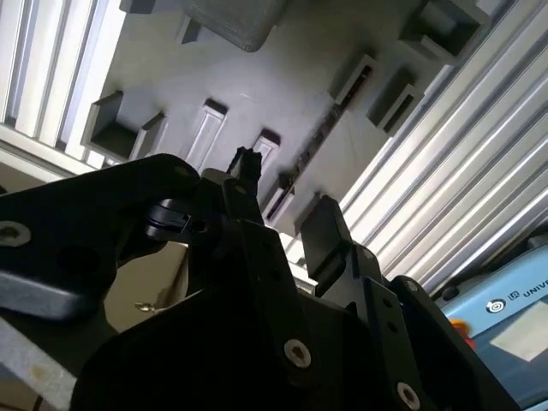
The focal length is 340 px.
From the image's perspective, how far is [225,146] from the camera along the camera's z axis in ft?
0.887

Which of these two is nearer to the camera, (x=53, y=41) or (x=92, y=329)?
(x=92, y=329)

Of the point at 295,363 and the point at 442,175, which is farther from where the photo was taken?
the point at 442,175

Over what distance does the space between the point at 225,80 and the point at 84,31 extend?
10.5cm

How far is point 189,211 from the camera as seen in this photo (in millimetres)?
97

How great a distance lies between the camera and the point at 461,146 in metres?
0.275

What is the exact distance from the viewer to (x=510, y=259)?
330 mm

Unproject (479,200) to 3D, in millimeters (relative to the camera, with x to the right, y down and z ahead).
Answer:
(184, -4, 300)

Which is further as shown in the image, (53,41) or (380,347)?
(53,41)

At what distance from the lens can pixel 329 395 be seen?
0.065m

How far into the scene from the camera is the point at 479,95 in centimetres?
25.5

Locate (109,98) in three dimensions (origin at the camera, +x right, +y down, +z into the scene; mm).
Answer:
(-116, -75, 238)

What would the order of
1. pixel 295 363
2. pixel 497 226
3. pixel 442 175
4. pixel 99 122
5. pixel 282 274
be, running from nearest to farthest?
pixel 295 363 → pixel 282 274 → pixel 99 122 → pixel 442 175 → pixel 497 226

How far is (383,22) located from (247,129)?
121 mm

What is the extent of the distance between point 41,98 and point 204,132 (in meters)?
0.131

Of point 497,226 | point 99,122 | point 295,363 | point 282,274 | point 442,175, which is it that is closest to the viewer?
point 295,363

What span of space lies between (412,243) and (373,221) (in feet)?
0.157

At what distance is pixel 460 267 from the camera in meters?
0.337

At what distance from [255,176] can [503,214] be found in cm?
27.9

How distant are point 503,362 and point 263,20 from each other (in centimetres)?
42.0

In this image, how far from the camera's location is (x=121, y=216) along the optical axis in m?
0.081

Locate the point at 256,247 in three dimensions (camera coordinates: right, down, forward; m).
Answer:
(-0.004, 0.011, 0.086)

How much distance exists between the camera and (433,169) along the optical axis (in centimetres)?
28.6
